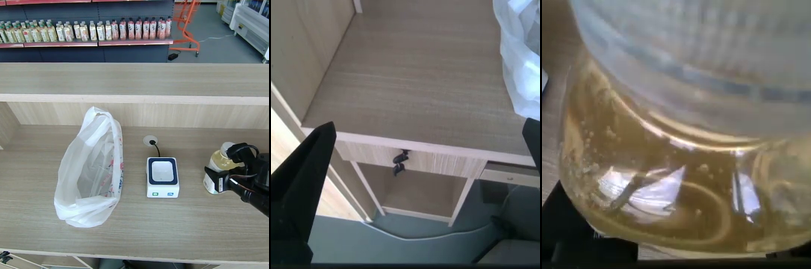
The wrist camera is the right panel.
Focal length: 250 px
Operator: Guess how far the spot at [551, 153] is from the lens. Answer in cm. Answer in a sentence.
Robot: The camera is separated from the spot at [551, 153] by 18.3 cm.
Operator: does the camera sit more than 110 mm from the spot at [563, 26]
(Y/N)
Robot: Y
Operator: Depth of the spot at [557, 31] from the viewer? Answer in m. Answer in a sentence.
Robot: The spot at [557, 31] appears at a camera distance of 0.217 m.
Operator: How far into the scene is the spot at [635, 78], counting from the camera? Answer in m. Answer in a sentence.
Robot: The spot at [635, 78] sits 0.187 m from the camera.
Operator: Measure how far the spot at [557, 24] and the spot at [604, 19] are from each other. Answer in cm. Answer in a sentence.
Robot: Taking depth into account, the spot at [557, 24] and the spot at [604, 19] are 5.8 cm apart.
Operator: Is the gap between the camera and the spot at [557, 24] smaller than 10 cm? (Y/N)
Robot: N
